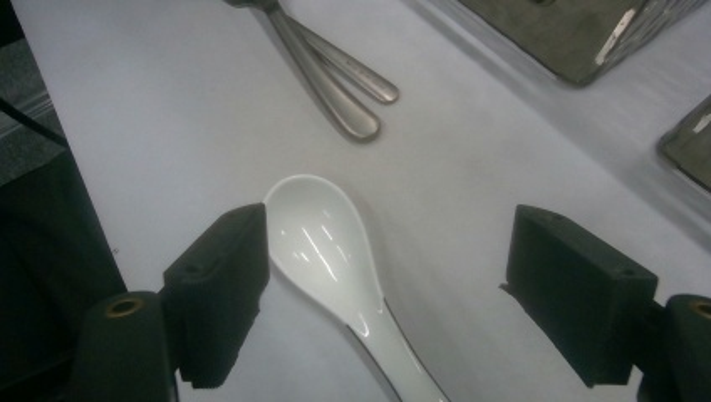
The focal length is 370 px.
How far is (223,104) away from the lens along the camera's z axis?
21.4 centimetres

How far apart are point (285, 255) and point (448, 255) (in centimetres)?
7.3

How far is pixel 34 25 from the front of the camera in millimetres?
261

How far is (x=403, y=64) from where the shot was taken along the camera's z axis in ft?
0.700

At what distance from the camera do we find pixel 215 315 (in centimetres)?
6.8

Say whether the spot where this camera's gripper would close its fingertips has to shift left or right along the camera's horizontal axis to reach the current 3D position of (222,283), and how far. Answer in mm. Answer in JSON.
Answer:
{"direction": "left", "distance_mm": 35}

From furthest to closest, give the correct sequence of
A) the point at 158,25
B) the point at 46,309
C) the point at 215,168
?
the point at 158,25
the point at 46,309
the point at 215,168

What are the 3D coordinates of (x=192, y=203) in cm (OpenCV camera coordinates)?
(-8.4, 0.1, 18.8)

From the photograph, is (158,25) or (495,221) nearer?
(495,221)

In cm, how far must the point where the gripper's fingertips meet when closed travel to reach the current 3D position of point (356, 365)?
7.3

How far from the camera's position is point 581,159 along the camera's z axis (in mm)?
178

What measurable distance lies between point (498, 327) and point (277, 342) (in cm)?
9.4

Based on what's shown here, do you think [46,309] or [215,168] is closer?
[215,168]

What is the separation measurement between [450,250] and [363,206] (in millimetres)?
46

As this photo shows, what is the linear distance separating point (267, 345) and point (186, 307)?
10.1 cm

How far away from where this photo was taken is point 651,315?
65mm

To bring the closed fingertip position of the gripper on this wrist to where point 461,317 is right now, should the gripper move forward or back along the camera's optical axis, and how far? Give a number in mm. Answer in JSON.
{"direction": "forward", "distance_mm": 41}

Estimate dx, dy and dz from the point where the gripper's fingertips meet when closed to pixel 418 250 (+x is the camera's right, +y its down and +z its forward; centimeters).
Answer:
(2.0, 1.6, 5.5)

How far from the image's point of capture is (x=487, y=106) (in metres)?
0.196

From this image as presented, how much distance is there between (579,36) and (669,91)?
6.4cm

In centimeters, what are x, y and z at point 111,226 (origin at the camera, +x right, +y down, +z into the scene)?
(-12.6, 1.3, 18.7)

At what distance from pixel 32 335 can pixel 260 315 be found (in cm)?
16.1

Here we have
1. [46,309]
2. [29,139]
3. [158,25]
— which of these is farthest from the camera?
[29,139]

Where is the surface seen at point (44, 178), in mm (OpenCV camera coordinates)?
(-234, -17, 273)

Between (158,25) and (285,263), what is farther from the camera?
(158,25)

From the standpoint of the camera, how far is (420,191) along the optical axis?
0.179 meters

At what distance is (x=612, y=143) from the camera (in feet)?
0.590
